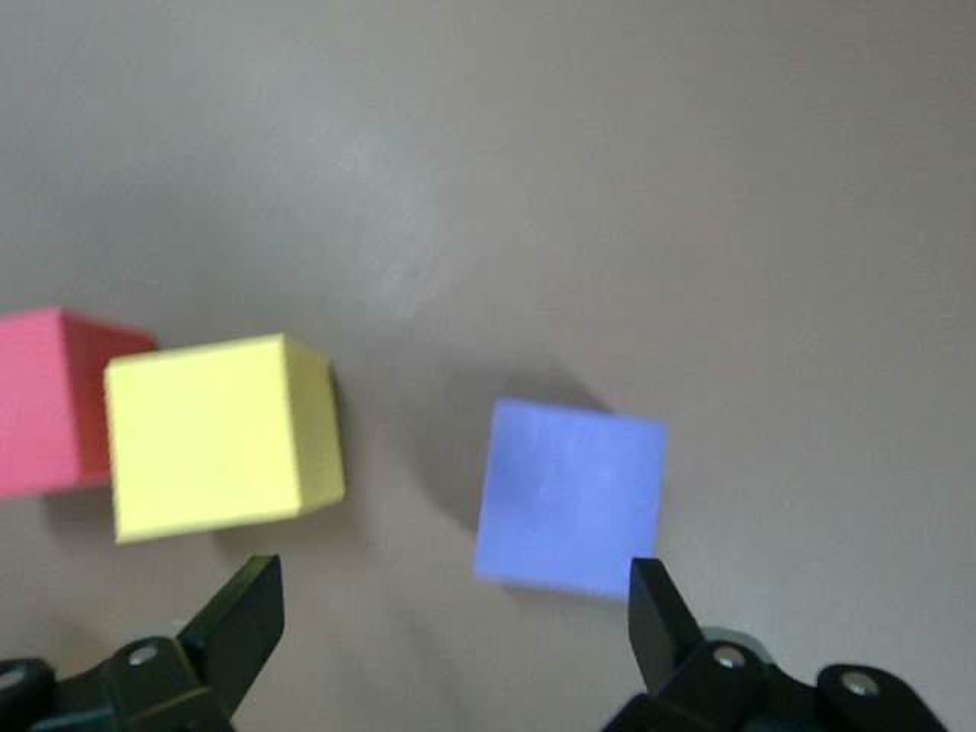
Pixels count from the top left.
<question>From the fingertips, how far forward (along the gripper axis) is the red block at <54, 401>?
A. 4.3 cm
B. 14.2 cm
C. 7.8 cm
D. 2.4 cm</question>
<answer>A</answer>
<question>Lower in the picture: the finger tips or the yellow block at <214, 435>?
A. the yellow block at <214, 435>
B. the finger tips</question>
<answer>B</answer>
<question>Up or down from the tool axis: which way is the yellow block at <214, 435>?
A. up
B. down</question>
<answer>A</answer>
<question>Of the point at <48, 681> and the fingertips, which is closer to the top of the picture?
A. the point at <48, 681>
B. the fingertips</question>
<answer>B</answer>
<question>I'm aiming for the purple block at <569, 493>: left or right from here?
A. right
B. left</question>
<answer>A</answer>
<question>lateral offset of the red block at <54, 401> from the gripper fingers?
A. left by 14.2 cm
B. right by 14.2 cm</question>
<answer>A</answer>
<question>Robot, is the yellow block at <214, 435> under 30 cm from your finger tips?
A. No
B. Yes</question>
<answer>B</answer>
